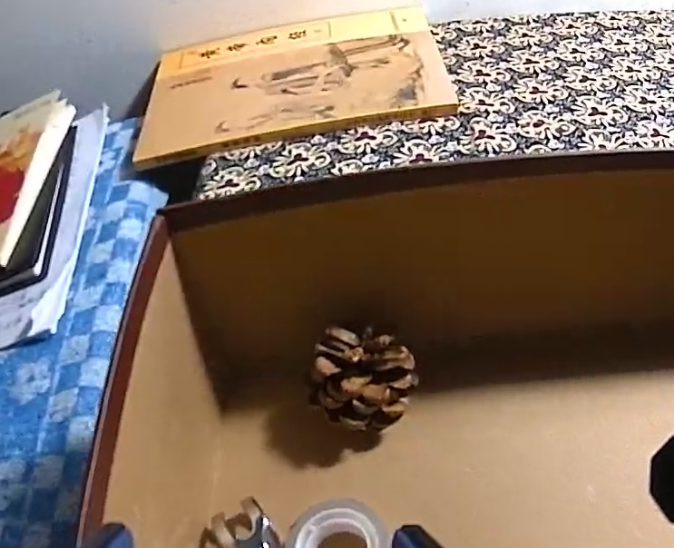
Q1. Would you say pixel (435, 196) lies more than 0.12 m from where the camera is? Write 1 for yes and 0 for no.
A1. 1

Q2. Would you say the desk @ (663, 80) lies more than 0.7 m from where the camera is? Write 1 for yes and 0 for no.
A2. 0

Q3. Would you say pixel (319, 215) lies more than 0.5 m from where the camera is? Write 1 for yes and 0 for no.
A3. 0

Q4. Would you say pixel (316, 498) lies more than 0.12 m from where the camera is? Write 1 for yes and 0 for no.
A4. 1

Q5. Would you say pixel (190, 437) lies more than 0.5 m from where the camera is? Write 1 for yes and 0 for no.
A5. 0

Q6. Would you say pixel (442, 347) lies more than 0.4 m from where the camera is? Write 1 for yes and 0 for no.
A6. 0

